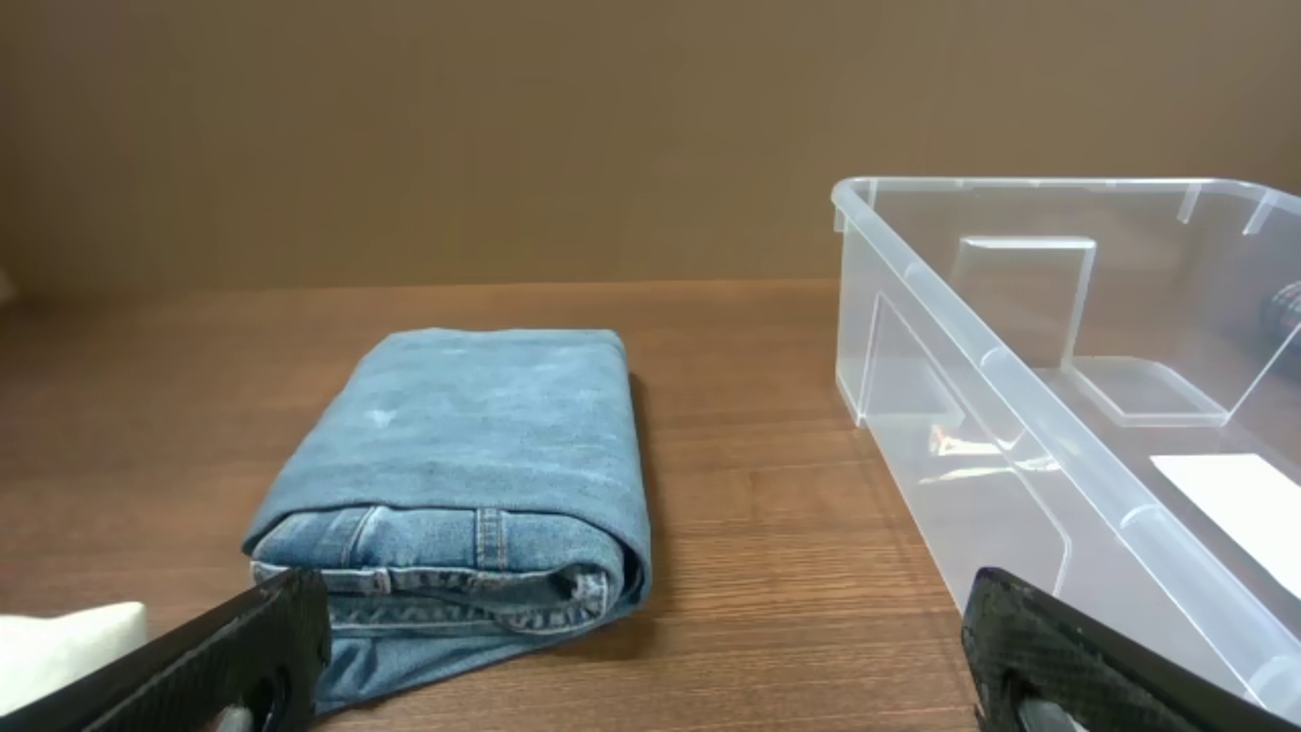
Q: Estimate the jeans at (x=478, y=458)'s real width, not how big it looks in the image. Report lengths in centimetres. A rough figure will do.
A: 18 centimeters
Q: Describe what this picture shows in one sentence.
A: A pair of folded blue jeans lies on a wooden surface beside a clear plastic bin, with two black gripper fingers in the foreground.
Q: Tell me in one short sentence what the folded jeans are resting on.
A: The folded jeans are resting on a wooden surface.
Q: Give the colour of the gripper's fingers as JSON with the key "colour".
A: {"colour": "black"}
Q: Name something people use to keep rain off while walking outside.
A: An umbrella
